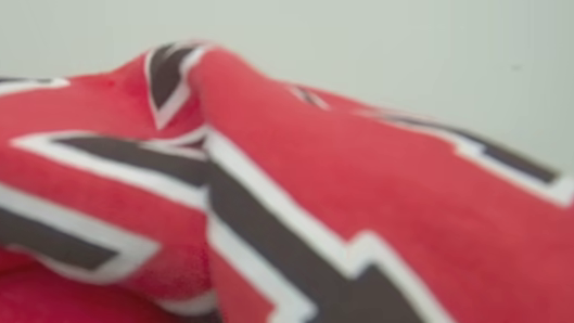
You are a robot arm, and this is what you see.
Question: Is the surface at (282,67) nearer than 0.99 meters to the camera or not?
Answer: Yes

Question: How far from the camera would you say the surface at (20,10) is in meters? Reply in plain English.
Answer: In this image, the depth of the surface at (20,10) is roughly 0.548 meters.

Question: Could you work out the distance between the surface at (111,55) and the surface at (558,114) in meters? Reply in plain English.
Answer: The vector from the surface at (111,55) to the surface at (558,114) has a length of 0.405 meters.

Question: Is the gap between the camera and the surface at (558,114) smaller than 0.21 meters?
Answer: No

